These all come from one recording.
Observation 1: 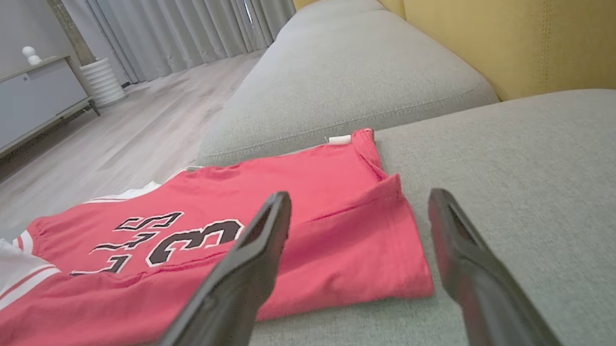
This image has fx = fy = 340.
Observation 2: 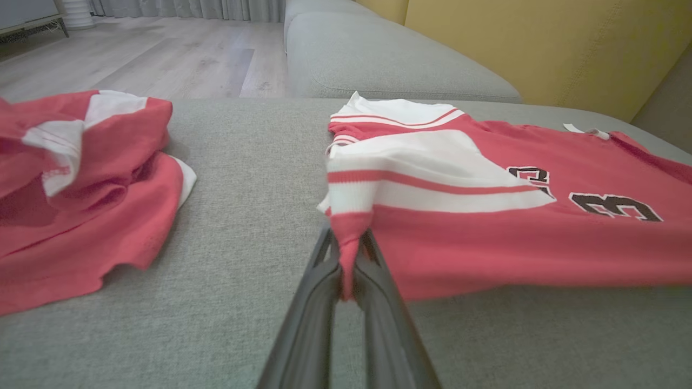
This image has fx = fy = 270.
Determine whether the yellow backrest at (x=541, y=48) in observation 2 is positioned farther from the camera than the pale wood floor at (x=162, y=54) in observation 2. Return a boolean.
False

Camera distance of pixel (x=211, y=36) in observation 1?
3.57 meters.

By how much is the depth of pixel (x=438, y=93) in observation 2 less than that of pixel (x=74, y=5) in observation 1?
2.71 meters.

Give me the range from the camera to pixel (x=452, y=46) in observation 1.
0.80 meters.

